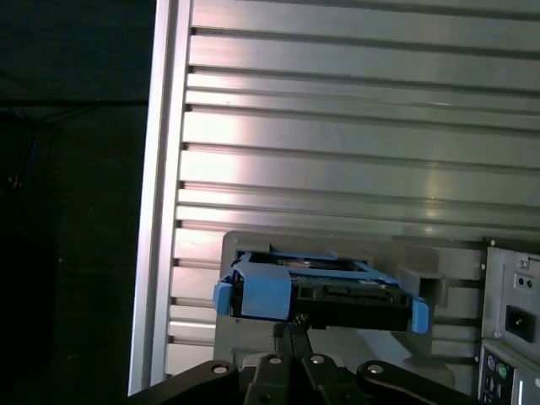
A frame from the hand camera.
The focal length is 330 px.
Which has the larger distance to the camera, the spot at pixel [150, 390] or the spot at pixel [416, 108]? the spot at pixel [416, 108]
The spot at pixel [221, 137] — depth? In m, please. approximately 0.343 m
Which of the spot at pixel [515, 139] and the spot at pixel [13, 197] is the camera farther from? the spot at pixel [13, 197]
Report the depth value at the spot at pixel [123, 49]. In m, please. approximately 1.177 m
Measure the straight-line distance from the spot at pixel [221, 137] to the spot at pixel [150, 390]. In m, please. approximately 0.279 m
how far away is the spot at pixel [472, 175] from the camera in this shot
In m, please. approximately 0.341 m
